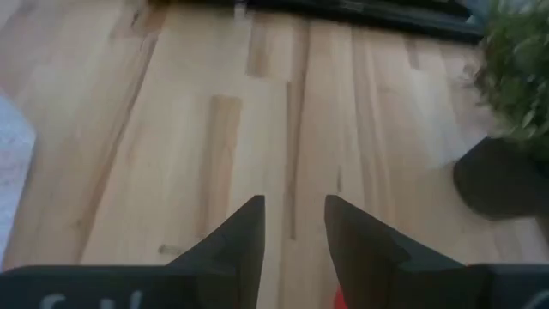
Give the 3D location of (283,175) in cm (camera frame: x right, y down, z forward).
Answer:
(0.9, 1.6, 23.1)

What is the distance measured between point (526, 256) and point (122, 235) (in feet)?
1.05

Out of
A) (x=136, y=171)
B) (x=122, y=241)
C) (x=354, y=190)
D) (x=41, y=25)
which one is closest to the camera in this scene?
(x=122, y=241)

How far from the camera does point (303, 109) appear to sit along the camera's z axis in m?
0.27

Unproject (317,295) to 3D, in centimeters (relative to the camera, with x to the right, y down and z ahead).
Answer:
(3.1, 9.8, 19.4)

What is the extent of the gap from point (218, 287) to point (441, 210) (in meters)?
0.25

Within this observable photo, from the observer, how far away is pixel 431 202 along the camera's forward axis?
0.24m

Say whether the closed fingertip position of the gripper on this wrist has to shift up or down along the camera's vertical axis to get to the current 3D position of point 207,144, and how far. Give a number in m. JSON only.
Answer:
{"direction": "up", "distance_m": 0.028}

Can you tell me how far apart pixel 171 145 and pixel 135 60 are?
3.92 inches

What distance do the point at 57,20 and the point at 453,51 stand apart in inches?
17.25

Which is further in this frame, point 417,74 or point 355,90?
point 417,74

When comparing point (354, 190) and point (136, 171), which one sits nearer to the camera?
point (136, 171)

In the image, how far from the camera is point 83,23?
0.890 ft

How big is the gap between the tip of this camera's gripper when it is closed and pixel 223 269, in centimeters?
5.9

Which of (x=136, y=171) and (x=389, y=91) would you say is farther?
(x=389, y=91)

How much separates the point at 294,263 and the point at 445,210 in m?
0.14

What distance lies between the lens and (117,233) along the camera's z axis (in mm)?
192

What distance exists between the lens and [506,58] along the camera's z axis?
15.5 centimetres

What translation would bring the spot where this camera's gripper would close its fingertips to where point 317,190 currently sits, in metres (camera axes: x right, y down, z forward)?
(0.026, 0.010, 0.120)

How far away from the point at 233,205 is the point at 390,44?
0.27 m

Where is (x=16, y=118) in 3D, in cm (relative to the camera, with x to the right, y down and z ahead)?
(-19.2, -2.9, 20.7)

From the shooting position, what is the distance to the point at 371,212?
22.9 cm

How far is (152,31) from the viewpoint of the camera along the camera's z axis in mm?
280

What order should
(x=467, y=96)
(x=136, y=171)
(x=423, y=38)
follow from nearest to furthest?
(x=136, y=171), (x=467, y=96), (x=423, y=38)

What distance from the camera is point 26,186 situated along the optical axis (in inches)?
7.75

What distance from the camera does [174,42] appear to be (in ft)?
0.91

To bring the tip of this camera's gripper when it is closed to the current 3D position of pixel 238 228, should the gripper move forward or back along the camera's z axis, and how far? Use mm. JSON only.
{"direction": "back", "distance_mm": 34}
